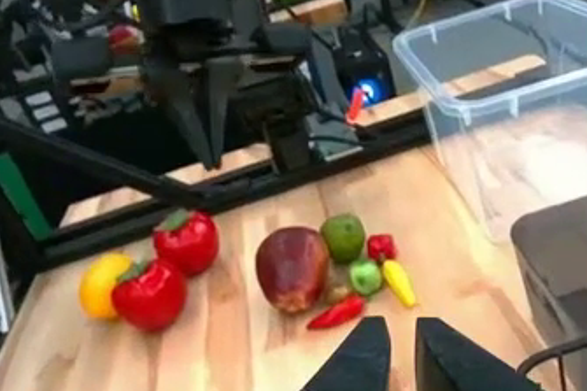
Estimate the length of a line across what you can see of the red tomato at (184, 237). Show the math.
Real span ≈ 6.3 cm
Endpoints: (167, 220), (210, 264)
Apparent span = √((210 - 167)² + (264 - 220)²) = 62 px
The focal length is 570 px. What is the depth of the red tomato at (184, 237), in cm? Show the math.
Distance from the camera = focal length · real span / apparent span = 570 · 6.3 / 62 = 57.9 cm
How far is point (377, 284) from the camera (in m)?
0.51
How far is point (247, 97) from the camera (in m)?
0.65
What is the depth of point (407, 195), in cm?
64.4
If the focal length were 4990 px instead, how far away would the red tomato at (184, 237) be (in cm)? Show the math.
Distance from the camera = focal length · real span / apparent span = 4990 · 6.3 / 62 = 507.0 cm
